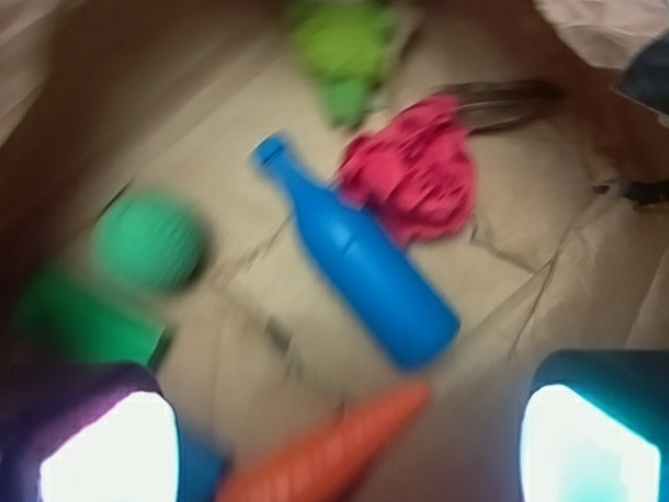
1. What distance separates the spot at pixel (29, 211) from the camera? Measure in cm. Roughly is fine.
~20 cm
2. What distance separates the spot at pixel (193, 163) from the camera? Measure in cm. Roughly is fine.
~22 cm
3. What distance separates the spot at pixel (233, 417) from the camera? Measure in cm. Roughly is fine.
~21 cm
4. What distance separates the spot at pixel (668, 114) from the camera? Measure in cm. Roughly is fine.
~12 cm
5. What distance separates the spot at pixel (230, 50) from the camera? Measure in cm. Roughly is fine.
~21 cm
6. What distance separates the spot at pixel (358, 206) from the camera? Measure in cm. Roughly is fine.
~19 cm
